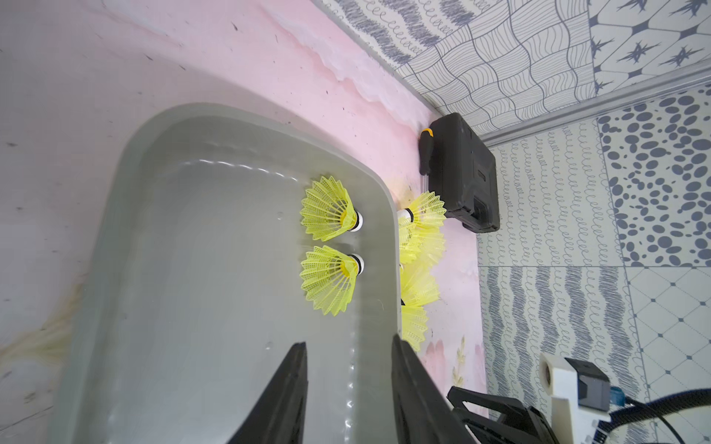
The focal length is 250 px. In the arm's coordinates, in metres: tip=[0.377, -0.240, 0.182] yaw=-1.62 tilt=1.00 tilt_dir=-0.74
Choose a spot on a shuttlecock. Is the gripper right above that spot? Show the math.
Shuttlecock: pixel (329, 213)
Going straight down, the gripper lands at: (213, 317)
Error right in the image ~ 0.101 m
Error up in the image ~ 0.096 m
Image right, in the arm's axes = (cos(yaw), sin(yaw)) = (cos(-1.62), sin(-1.62)) = (-0.049, -0.999)
Image up, in the arm's axes = (-sin(yaw), cos(yaw)) = (0.999, -0.049)
Move = error right * image right + error up * image up = 0.101 * (-0.049, -0.999) + 0.096 * (0.999, -0.049) = (0.091, -0.106) m
Target = tip + move = (0.377, -0.240) + (0.091, -0.106) = (0.468, -0.346) m
Distance to move = sqrt(0.091**2 + (-0.106)**2) = 0.140 m
Lined up (within 0.02 m)? 0.140 >= 0.02, so no
